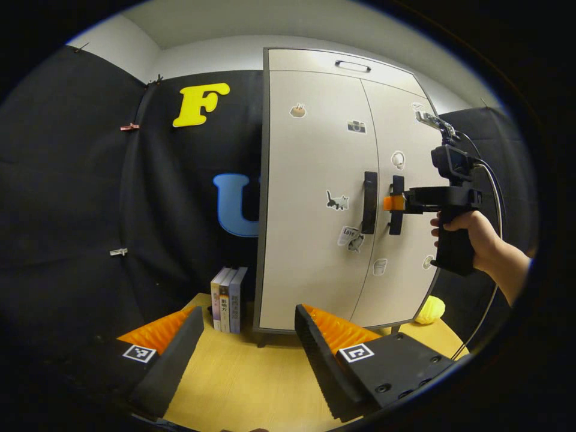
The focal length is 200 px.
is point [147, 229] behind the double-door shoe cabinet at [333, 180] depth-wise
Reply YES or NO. YES
